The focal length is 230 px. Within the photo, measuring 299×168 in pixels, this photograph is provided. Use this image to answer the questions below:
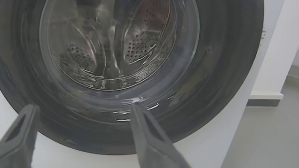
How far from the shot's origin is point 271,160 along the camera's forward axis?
0.989 metres

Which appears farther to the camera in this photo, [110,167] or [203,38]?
[110,167]

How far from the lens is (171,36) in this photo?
0.519 m

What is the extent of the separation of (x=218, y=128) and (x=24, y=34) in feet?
1.575

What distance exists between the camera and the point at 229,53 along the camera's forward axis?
47.6 centimetres

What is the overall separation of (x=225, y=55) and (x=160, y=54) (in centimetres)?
13.1

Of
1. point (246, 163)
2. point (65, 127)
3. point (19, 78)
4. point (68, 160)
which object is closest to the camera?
point (19, 78)

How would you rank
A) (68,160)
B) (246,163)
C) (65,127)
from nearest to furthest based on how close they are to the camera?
(65,127)
(68,160)
(246,163)

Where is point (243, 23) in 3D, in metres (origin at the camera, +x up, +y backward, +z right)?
(0.103, -0.452, 0.155)

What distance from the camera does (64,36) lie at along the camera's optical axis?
0.455 m

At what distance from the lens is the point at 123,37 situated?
1.643 ft

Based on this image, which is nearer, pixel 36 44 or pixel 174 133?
pixel 36 44

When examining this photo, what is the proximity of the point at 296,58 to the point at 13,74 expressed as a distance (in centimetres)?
193.2

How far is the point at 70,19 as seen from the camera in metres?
0.445

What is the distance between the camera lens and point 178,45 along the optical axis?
525 mm

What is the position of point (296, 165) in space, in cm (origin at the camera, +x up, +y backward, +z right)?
(-30.5, -98.1, 53.1)

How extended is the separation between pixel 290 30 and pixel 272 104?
39.6 centimetres

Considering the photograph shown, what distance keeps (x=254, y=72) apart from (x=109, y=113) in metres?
0.315

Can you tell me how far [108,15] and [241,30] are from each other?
0.788ft

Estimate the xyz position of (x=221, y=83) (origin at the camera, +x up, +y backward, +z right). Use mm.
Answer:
(0, -496, 133)

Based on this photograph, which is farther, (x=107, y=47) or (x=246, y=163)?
(x=246, y=163)

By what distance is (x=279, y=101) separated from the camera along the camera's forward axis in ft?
4.646

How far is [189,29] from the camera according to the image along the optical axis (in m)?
0.499
